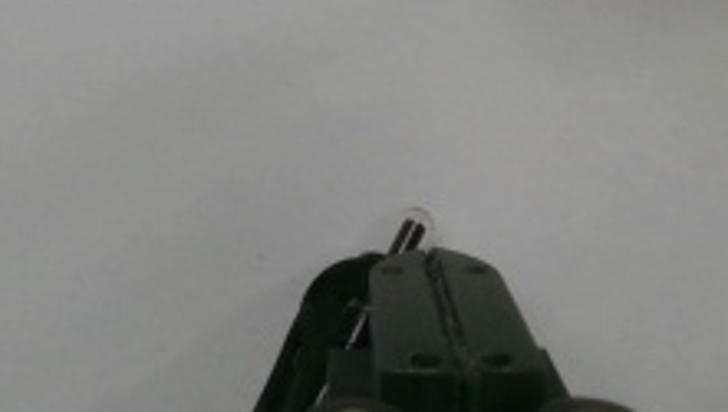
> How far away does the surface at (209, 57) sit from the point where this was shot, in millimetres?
141 millimetres
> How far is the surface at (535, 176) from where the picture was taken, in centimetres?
12.8 centimetres
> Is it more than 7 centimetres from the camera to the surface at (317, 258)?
yes
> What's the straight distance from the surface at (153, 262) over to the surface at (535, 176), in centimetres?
6.8 centimetres
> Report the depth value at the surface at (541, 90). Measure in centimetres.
13.7 centimetres
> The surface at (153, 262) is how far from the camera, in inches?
4.7 inches
